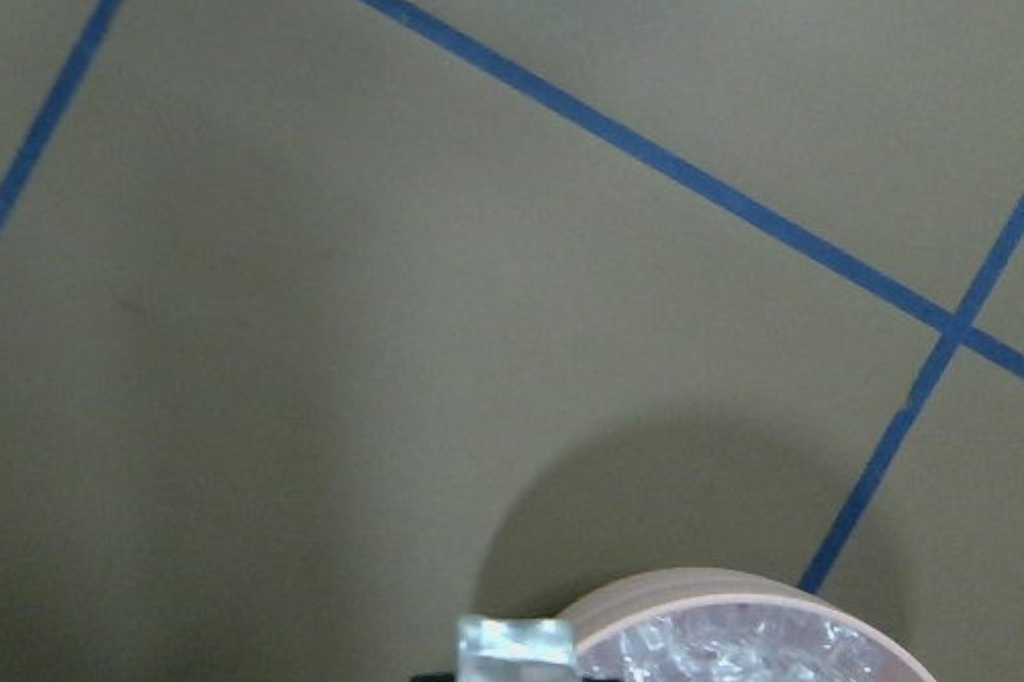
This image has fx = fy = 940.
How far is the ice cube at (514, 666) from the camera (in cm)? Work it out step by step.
True size ≈ 2.0 cm
Opposite edges: (456, 666), (577, 666)
Size in the image = 577 − 456 = 121 px
Depth = focal length × true size / size in the image = 940 × 2.0 / 121 = 15.5 cm
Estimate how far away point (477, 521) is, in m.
0.43
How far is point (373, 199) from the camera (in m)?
0.42
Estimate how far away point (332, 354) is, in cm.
42.2
